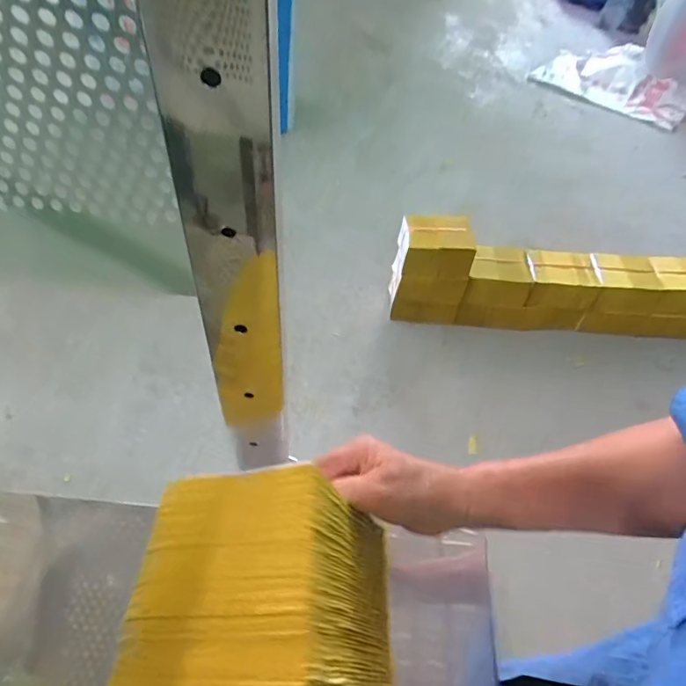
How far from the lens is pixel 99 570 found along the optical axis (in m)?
0.765

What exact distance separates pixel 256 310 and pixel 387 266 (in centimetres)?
150.8

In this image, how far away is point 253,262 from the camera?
22.4cm

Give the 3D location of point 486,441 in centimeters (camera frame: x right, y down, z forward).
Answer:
(46.1, 31.4, 157.2)

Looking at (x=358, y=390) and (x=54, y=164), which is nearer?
(x=54, y=164)

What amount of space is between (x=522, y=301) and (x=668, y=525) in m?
1.354

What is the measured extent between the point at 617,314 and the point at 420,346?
706 mm

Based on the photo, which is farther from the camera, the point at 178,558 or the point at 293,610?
the point at 178,558

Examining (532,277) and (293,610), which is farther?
(532,277)

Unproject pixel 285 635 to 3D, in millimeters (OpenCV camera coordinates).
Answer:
(-30, 153, 257)

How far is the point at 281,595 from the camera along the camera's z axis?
0.273 meters

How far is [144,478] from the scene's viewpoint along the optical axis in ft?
4.428

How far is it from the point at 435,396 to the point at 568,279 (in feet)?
1.941

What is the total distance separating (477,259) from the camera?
153.9cm

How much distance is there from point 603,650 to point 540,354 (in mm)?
1297

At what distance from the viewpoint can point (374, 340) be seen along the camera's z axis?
1.637 metres

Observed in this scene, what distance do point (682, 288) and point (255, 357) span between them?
72.75 inches

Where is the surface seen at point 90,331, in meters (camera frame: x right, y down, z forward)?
(-0.744, -0.035, 1.444)

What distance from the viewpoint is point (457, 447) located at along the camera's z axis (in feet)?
5.102

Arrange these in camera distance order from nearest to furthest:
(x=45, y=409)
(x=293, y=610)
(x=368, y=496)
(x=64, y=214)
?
(x=293, y=610) < (x=368, y=496) < (x=64, y=214) < (x=45, y=409)

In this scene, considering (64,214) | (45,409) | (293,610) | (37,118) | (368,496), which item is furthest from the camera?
(45,409)

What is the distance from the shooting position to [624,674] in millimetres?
488

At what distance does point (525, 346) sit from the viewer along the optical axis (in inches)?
68.54
